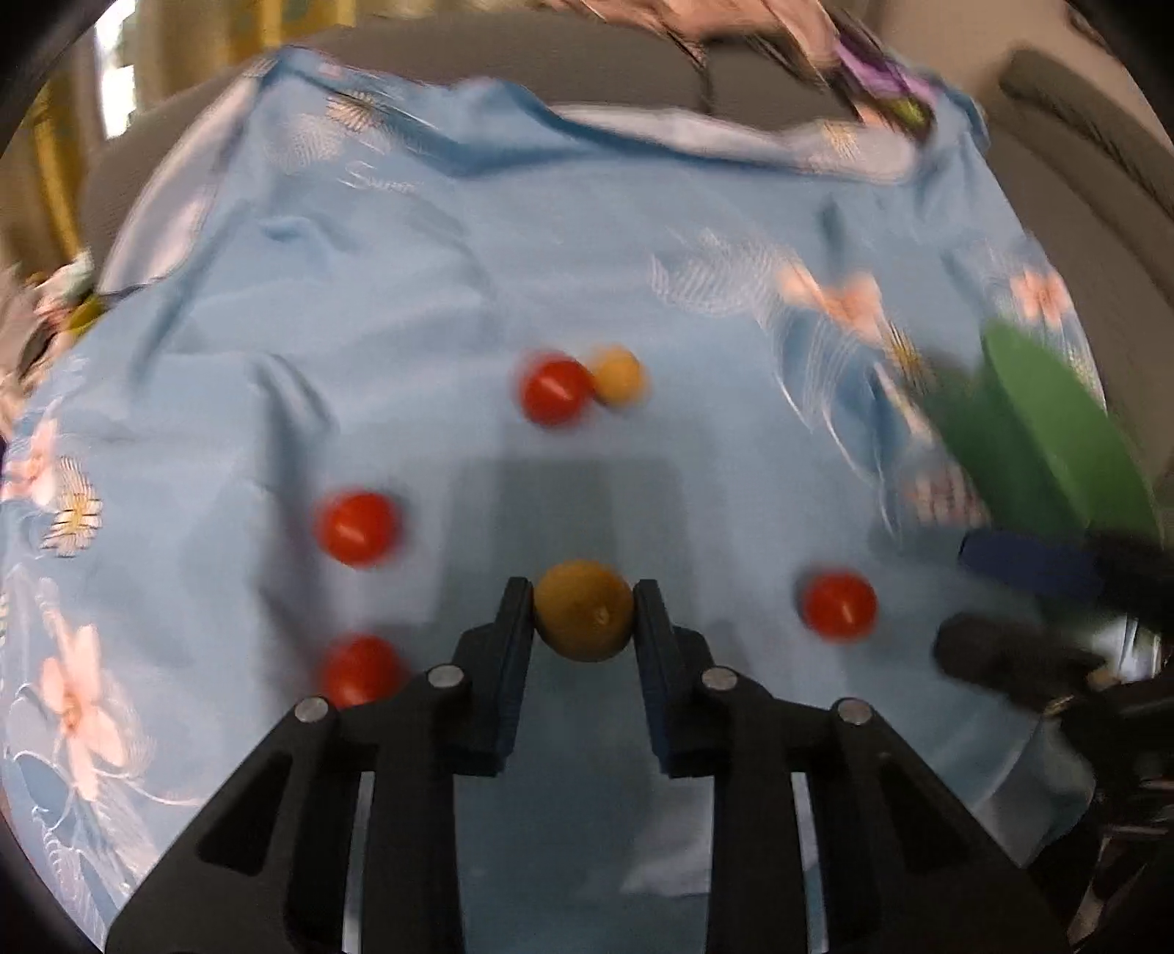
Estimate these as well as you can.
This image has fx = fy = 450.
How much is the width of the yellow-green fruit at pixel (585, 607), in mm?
Around 24 millimeters, I'd say.

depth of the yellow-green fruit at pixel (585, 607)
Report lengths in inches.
About 4 inches.

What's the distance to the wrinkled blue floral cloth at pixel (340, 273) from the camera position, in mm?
Maybe 206 millimeters.

